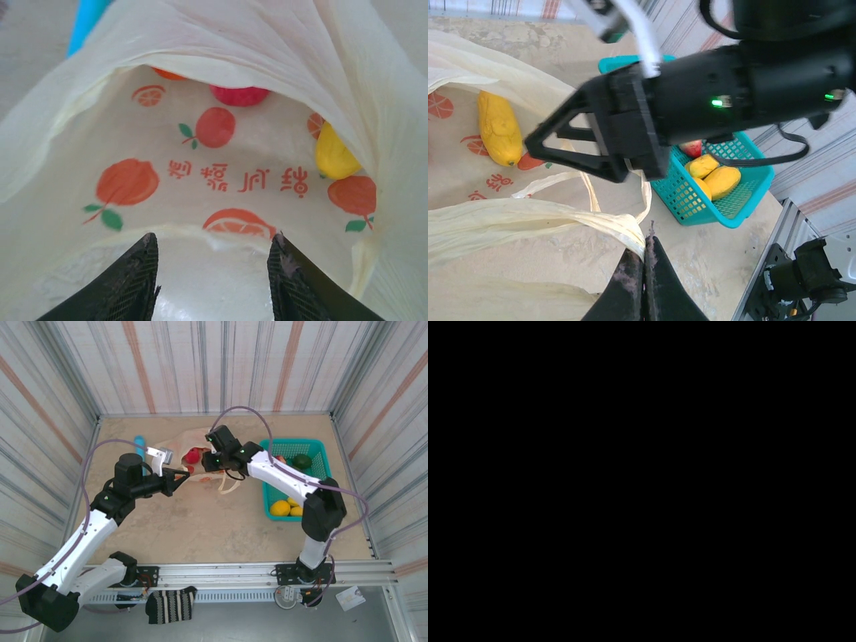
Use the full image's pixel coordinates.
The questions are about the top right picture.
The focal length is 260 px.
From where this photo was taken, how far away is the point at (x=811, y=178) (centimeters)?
68.5 centimeters.

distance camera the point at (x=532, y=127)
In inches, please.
16.5 inches.

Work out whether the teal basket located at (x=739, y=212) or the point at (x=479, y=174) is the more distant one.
The teal basket located at (x=739, y=212).

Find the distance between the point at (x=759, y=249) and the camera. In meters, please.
0.546 meters.

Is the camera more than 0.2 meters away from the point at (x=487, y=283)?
Yes.

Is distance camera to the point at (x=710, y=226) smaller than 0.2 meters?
No.

